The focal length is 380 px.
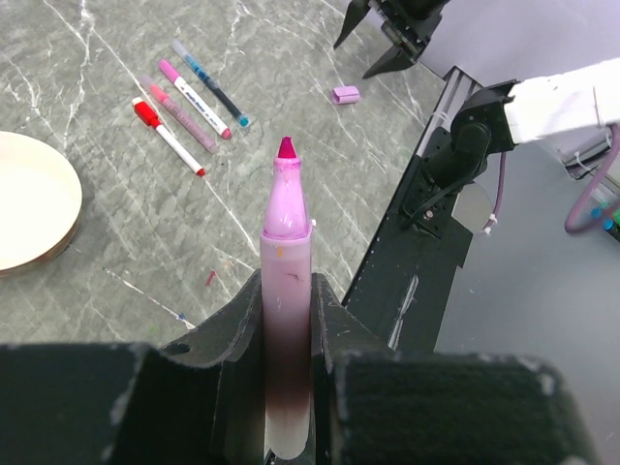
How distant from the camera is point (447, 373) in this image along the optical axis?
0.112ft

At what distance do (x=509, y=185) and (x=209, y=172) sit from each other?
1.578 feet

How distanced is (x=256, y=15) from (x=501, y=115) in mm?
379

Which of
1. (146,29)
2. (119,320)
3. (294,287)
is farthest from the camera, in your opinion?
(146,29)

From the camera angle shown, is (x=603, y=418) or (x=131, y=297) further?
(x=603, y=418)

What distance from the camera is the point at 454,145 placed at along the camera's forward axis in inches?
18.49

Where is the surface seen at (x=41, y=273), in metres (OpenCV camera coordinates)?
(-0.226, 0.033, 0.316)

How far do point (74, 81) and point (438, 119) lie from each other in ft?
1.687

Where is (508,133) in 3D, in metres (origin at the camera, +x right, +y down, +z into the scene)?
(0.223, -0.114, 0.421)

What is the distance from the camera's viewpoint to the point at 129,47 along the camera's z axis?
1.466ft

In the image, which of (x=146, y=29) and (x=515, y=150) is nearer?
(x=146, y=29)

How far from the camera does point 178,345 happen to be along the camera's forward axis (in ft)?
0.263

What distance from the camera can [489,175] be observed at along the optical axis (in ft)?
1.986

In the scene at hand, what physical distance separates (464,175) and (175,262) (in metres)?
0.366

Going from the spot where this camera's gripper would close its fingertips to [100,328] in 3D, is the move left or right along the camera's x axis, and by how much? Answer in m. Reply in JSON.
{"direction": "left", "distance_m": 0.169}

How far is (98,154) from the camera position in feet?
1.242

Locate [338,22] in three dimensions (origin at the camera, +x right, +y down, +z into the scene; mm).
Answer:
(50, -356, 631)

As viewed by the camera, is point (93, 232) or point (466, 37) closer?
point (93, 232)

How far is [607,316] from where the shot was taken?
578 mm

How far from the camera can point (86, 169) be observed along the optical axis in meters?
0.368

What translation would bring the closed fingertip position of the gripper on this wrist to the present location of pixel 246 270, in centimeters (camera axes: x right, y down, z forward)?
(-5.8, 1.9, 23.9)

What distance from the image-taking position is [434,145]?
579 mm

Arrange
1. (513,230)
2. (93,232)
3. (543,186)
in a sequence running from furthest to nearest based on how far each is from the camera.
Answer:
(543,186) > (513,230) > (93,232)

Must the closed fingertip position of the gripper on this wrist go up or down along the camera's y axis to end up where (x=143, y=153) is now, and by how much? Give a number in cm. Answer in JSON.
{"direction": "up", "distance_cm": 10.3}

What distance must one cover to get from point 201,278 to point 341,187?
0.212 m

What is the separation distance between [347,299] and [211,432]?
14.35 inches

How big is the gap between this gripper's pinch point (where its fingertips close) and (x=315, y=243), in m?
0.284
